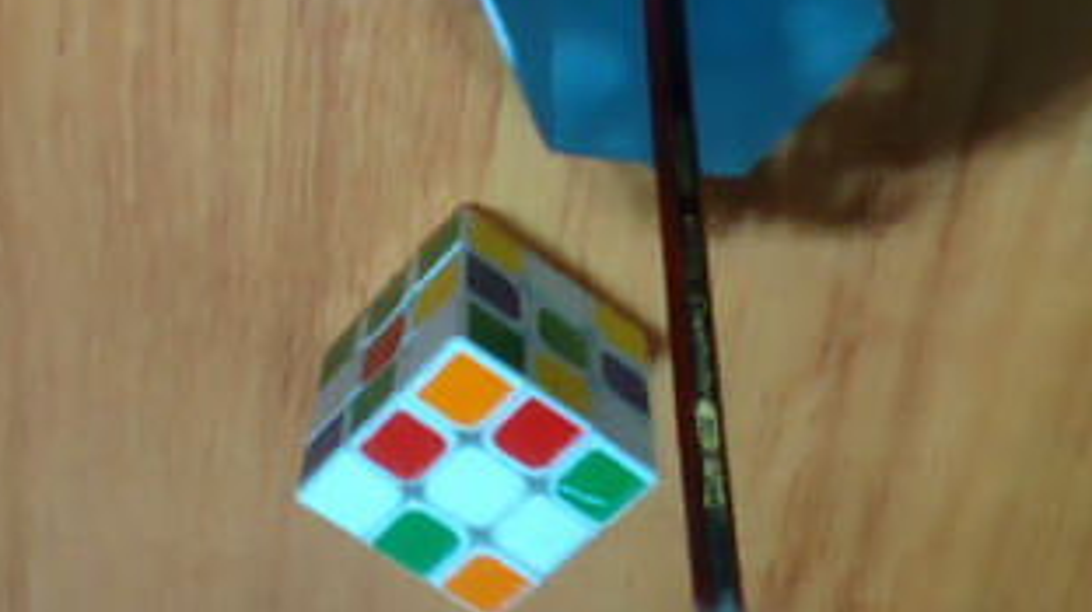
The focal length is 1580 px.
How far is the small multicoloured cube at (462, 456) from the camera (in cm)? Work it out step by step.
Real span ~ 7.3 cm
Edges: (390, 554), (583, 292)
Apparent span = sqrt((583 - 390)**2 + (554 - 292)**2) = 325 px
Distance = focal length * real span / apparent span = 1580 * 7.3 / 325 = 35.5 cm
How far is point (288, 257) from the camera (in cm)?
36.3
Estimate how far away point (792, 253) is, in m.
0.357
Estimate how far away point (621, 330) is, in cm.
36.0
